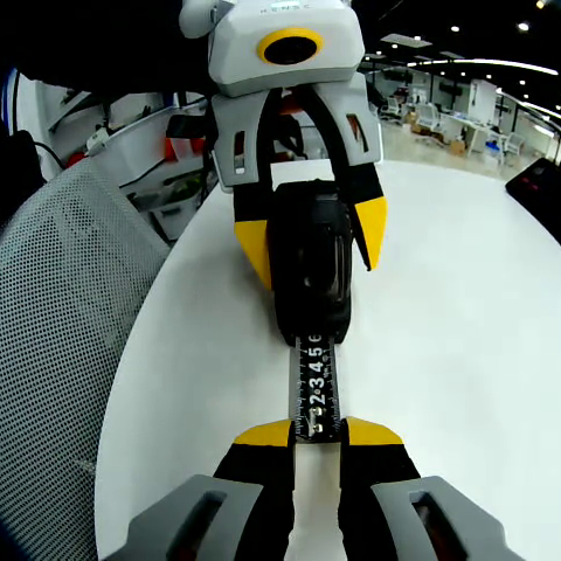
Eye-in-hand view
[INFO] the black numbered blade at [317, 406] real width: 0.9 inches.
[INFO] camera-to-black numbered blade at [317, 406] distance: 4.8 inches.
